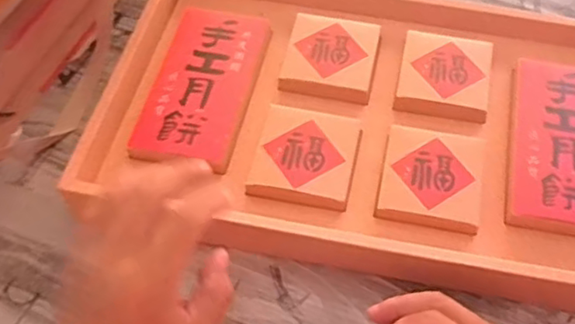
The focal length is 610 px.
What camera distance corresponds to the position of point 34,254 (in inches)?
21.53

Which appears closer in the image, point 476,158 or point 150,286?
point 150,286

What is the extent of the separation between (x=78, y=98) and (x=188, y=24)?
134mm

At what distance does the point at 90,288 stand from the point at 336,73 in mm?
313

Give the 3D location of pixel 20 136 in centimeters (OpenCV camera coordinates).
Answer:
(-25.2, -2.4, 61.3)

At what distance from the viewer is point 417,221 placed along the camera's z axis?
495 millimetres

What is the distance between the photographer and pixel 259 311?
512 millimetres

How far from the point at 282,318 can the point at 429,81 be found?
25.0 cm

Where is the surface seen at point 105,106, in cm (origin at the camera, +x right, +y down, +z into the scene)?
(-16.0, -4.9, 56.3)

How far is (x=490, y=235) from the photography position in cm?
49.6

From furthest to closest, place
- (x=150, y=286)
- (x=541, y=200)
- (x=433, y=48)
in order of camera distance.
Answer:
(x=433, y=48) → (x=541, y=200) → (x=150, y=286)

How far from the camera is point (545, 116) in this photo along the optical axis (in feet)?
1.756

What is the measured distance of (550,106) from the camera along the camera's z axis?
0.542m

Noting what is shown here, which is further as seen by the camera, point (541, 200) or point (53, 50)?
point (53, 50)

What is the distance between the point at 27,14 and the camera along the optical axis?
1.987 ft

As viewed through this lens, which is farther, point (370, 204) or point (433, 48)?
point (433, 48)

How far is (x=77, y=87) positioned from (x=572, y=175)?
48.3 cm

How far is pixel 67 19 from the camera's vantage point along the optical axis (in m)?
0.652

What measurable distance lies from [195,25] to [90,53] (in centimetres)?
13.5

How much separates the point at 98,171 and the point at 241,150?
0.399ft

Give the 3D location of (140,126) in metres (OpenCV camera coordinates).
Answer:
(-0.128, -0.031, 0.555)

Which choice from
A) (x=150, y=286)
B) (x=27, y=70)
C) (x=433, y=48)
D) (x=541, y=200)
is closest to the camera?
(x=150, y=286)

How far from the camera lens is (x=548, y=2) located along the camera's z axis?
68.2 centimetres
